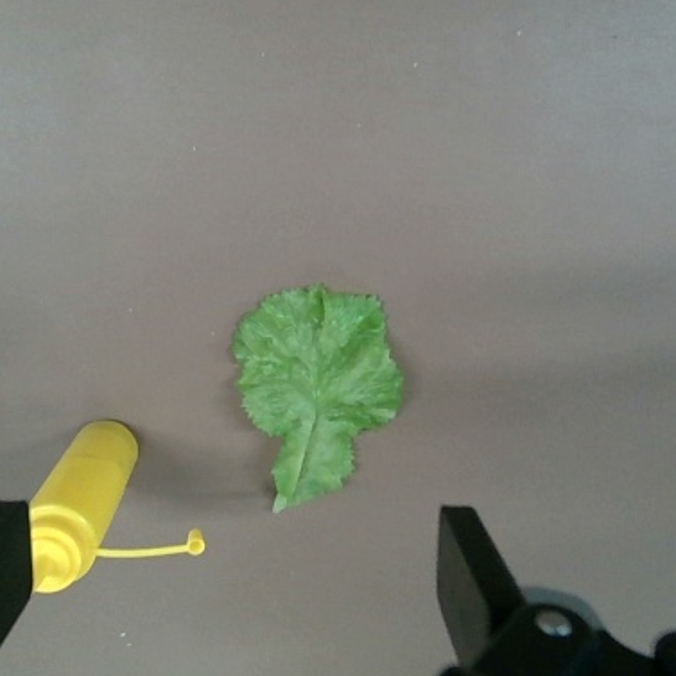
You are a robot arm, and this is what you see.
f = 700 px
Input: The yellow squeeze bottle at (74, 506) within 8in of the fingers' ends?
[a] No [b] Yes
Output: a
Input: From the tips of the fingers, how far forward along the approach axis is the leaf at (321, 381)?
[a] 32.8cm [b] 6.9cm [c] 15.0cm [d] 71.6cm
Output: a
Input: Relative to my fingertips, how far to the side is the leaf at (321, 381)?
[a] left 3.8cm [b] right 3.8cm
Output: b
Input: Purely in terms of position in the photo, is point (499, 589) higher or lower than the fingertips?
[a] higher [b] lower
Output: b
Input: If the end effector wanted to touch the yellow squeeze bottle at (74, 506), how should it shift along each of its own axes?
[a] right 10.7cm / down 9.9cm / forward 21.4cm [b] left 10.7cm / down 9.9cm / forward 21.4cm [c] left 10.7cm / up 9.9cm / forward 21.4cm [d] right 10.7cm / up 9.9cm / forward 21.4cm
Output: b
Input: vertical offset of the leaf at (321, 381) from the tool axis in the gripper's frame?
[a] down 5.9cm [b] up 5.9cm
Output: a
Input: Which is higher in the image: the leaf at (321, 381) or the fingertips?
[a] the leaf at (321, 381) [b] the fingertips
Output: a
